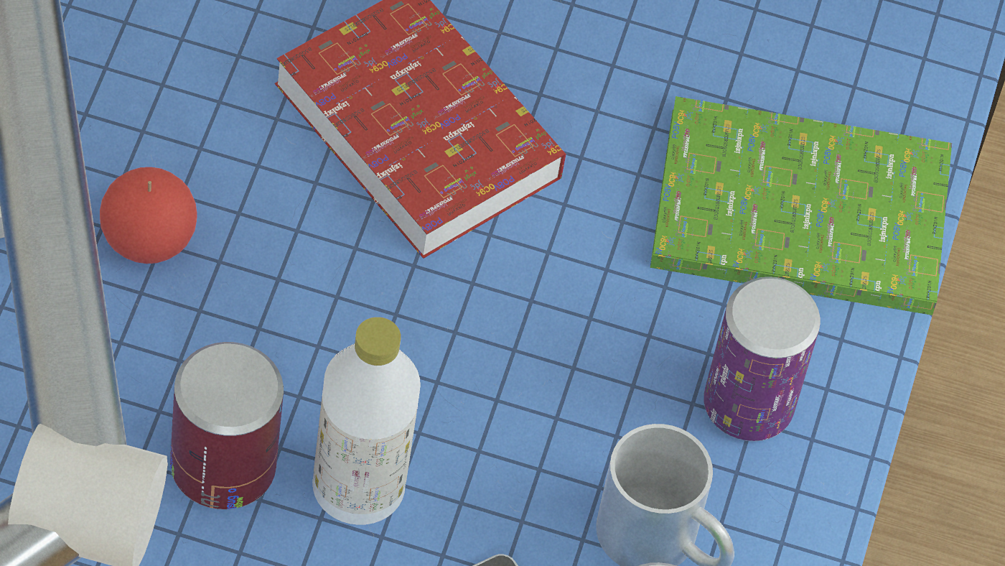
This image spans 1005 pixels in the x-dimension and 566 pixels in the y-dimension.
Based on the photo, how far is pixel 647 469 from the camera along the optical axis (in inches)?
114.48

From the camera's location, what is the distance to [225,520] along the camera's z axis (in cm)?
288.6

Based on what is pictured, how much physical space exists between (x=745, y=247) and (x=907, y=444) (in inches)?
29.59

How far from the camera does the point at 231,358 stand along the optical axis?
9.281 ft

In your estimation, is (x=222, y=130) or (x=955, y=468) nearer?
(x=222, y=130)

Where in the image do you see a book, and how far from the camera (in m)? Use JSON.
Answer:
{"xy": [419, 121], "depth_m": 3.045}

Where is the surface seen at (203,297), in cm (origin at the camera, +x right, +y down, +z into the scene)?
(-21.5, 1.1, 298.3)

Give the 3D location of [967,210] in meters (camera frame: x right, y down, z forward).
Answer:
(0.434, -0.067, 3.882)

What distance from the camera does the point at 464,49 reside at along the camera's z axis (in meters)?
3.083

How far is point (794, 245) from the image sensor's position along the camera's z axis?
9.955 ft

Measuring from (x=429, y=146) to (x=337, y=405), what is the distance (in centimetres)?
31.5

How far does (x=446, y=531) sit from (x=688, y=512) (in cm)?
17.9

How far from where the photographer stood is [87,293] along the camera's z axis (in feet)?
8.621

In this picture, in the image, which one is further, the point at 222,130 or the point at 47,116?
the point at 222,130

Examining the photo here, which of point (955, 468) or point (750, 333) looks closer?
point (750, 333)

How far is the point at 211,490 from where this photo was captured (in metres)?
2.865

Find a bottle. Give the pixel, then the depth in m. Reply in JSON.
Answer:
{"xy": [366, 426], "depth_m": 2.782}

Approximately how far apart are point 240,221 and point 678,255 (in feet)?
1.045

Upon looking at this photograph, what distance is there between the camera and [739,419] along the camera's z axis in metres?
2.935
